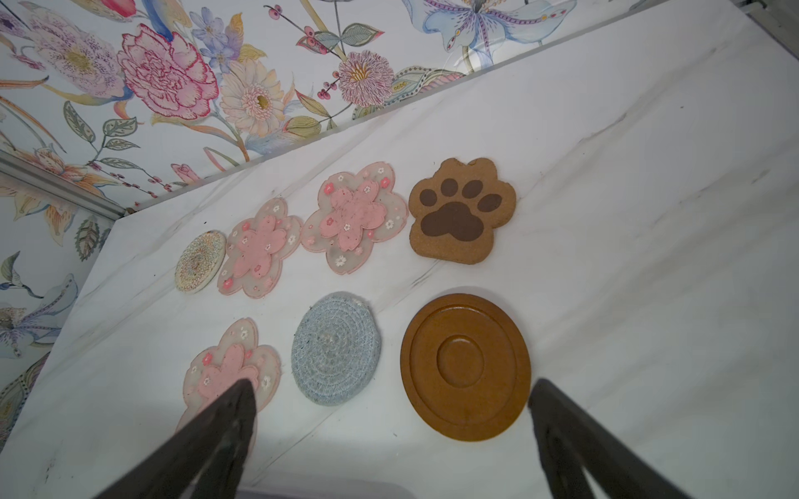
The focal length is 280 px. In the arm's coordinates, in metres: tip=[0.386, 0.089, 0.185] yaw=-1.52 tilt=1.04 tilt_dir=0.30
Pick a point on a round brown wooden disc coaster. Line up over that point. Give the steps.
Round brown wooden disc coaster: pixel (464, 357)
Where the gripper would land: (466, 402)
Offset right in the picture ≈ 0.003 m
Offset up in the picture ≈ 0.031 m
Picture right, in the arm's axes = (cos(yaw), sin(yaw)) = (cos(-1.52), sin(-1.52)) = (0.051, -0.999)
Picture up, in the arm's axes = (-sin(yaw), cos(yaw)) = (0.999, 0.051)
Move = offset right · picture right + offset up · picture up = 0.003 · (0.051, -0.999) + 0.031 · (0.999, 0.051) = (0.031, -0.001) m
Target = tip + move = (0.386, 0.089) + (0.031, -0.001) = (0.417, 0.088) m
Length of the move = √(0.031² + (-0.001)²) = 0.031 m
Lined up before moving (within 0.02 m)? 0.031 ≥ 0.02, so no
